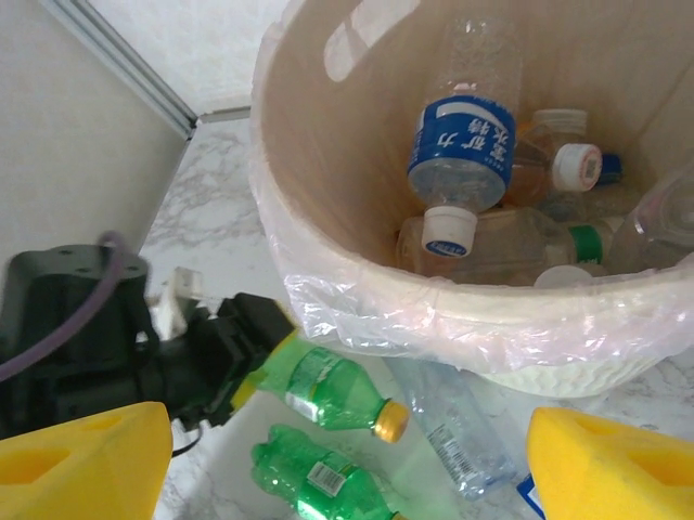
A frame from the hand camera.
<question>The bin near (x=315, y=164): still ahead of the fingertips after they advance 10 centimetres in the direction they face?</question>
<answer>Yes.</answer>
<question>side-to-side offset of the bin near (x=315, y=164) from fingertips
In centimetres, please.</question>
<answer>2.2 centimetres to the left.</answer>
